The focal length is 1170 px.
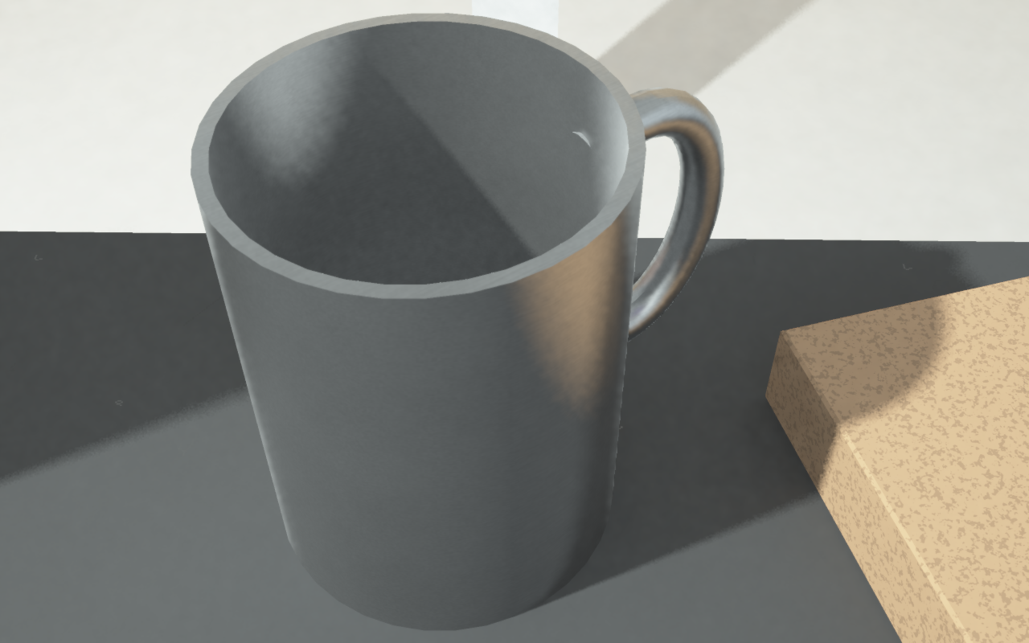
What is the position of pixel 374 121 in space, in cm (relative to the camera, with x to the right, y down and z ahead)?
(-2.9, -4.2, 24.4)

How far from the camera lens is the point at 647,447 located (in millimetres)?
286

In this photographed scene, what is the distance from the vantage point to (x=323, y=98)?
234 mm

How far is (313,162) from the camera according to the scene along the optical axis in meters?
0.242

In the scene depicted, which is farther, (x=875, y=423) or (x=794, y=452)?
(x=794, y=452)

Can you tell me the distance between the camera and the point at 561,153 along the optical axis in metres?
0.239

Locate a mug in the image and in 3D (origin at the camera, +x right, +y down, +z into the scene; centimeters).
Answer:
(456, 385), at (-1.0, 1.1, 19.3)

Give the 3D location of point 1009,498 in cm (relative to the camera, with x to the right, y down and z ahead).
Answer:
(10.3, 3.7, 24.4)

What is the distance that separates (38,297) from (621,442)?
0.542ft

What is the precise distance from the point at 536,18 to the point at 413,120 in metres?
1.267

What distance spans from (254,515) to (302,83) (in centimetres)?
10.4

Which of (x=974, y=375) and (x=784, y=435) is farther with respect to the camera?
(x=784, y=435)

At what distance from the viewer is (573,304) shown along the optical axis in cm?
19.3

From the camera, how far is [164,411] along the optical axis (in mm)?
294

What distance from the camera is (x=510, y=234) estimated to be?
0.872 ft

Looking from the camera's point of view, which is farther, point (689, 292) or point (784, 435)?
point (689, 292)

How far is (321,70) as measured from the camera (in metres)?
0.229

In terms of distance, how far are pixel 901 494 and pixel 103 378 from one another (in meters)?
0.197
